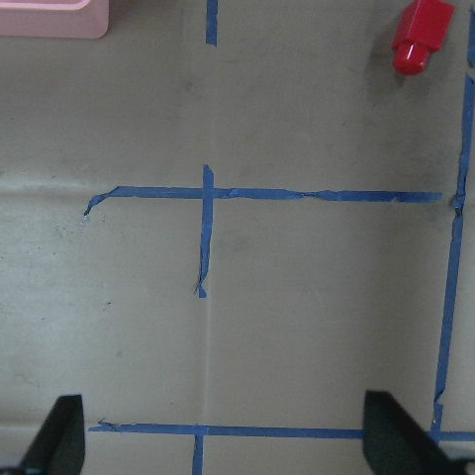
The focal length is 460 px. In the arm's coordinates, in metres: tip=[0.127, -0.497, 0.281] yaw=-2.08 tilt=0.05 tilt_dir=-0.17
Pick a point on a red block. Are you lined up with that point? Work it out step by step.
Red block: at (426, 20)
Spot straight below the gripper: (205, 277)
Gap right in the picture ≈ 0.188 m
Gap up in the picture ≈ 0.221 m
Picture right, in the arm's axes = (cos(yaw), sin(yaw)) = (cos(-2.08), sin(-2.08)) = (-0.487, -0.873)
Picture up, in the arm's axes = (-sin(yaw), cos(yaw)) = (0.873, -0.487)
Move = gap right × picture right + gap up × picture up = 0.188 × (-0.487, -0.873) + 0.221 × (0.873, -0.487) = (0.101, -0.272) m
Target = tip + move = (0.127, -0.497) + (0.101, -0.272) = (0.228, -0.769) m
Length of the move = √(0.101² + (-0.272)²) = 0.290 m
Lined up (within 0.02 m)? 0.290 ≥ 0.02, so no
